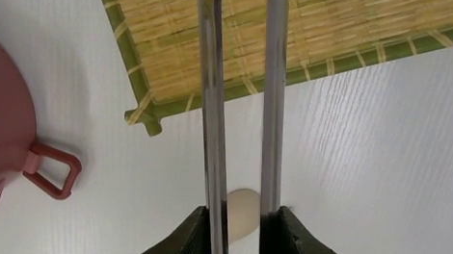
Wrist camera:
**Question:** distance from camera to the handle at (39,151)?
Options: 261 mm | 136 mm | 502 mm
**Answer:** 261 mm

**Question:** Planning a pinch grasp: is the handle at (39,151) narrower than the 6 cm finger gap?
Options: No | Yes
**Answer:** Yes

